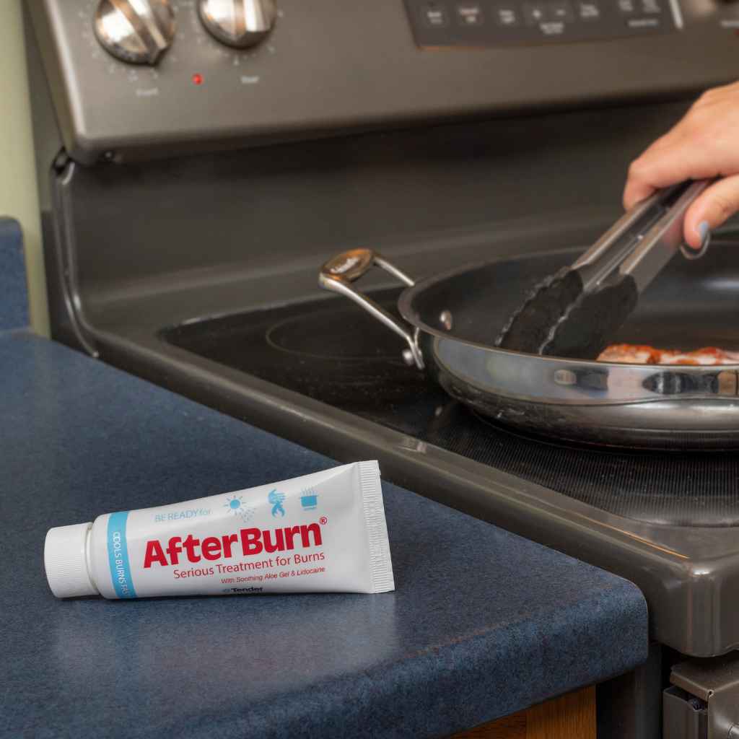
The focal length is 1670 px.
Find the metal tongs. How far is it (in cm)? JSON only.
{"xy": [604, 281], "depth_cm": 74.5}
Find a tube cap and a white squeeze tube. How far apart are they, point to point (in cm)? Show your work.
Tube cap: pixel (68, 561), depth ≈ 55.3 cm
White squeeze tube: pixel (233, 544), depth ≈ 55.2 cm
Offset across the image ≈ 5.5 cm
Depth offset = 55.3 - 55.2 = 0.1 cm
Straight-line distance = sqrt(offset across the image^2 + depth offset^2) = sqrt(5.5^2 + 0.1^2) = 5.5 cm
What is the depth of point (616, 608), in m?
0.547
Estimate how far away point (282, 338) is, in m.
0.857
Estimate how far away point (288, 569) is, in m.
0.554
